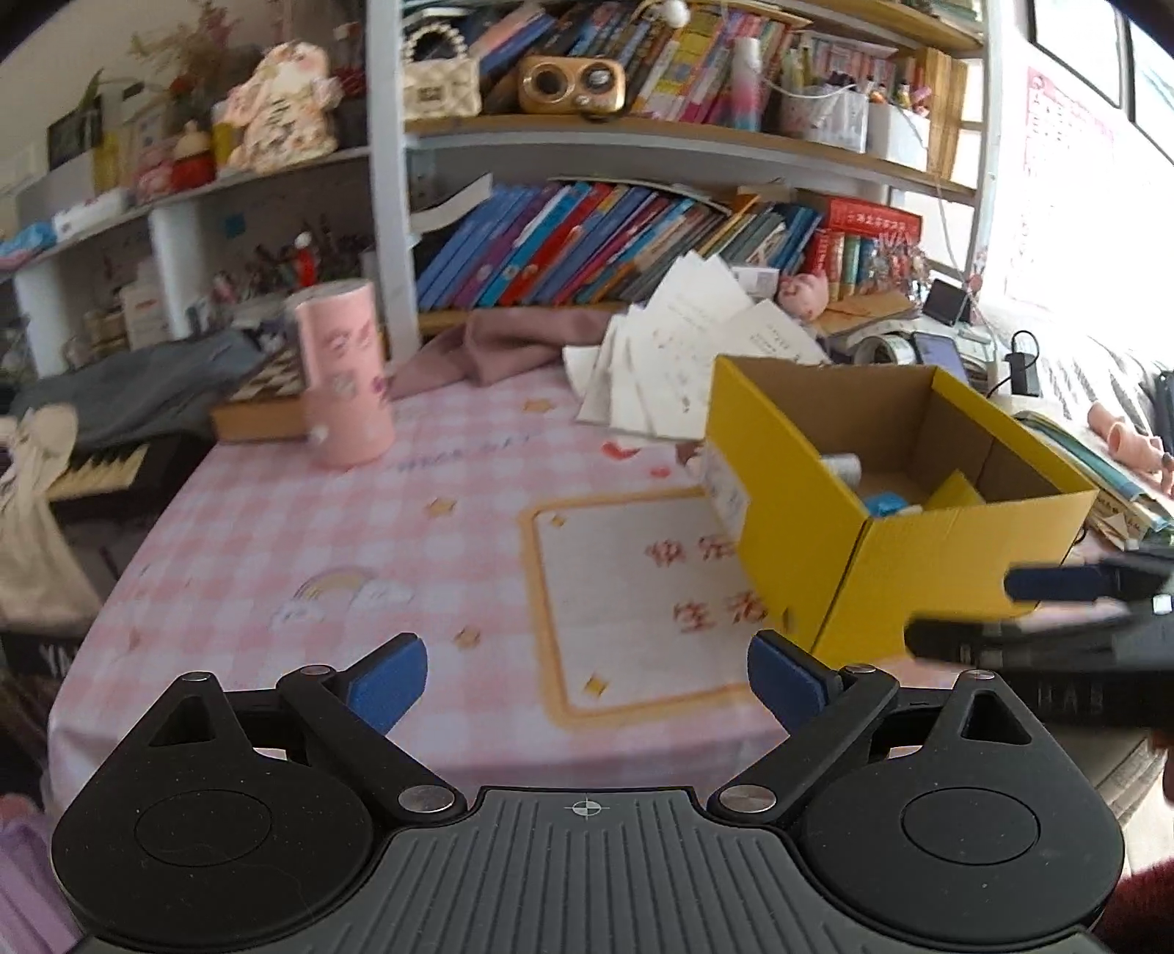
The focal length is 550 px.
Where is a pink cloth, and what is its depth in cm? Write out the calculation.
Pixel: (513, 340)
Edge pixels: (407, 359), (607, 329)
Span in the image = √((607 - 407)² + (359 - 329)²) = 202 px
Real span ≈ 26.0 cm
Depth = focal length · real span / span in the image = 550 · 26.0 / 202 = 70.8 cm
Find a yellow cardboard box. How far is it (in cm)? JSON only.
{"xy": [807, 529], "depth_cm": 29.1}
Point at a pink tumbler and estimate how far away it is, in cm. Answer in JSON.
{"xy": [344, 382], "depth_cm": 44.0}
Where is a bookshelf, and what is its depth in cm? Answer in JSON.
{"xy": [624, 219], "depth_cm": 73.4}
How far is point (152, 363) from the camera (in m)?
0.566
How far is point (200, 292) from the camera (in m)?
0.733
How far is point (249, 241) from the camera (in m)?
0.808
